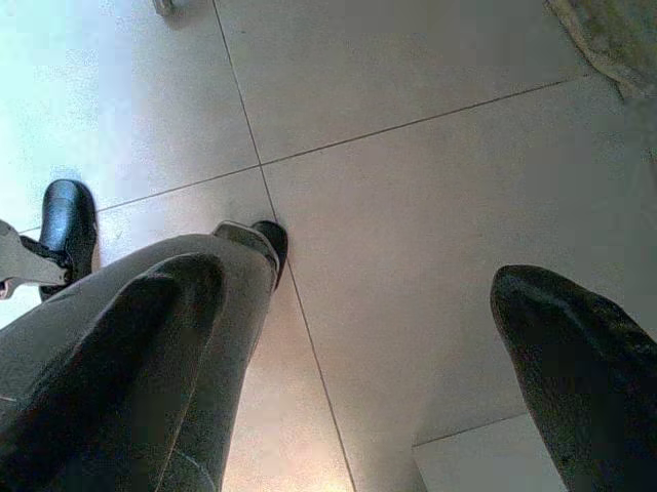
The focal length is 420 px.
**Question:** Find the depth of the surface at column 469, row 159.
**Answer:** Approximately 61.7 centimetres

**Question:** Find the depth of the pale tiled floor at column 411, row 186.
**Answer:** Approximately 61.5 centimetres

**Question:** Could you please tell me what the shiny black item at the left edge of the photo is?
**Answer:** A black shoe

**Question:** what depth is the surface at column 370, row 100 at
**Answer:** Approximately 60.3 centimetres

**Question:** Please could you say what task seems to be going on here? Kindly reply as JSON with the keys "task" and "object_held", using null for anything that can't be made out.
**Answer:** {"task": null, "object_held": null}

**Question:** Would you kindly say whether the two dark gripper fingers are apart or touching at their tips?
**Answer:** Apart

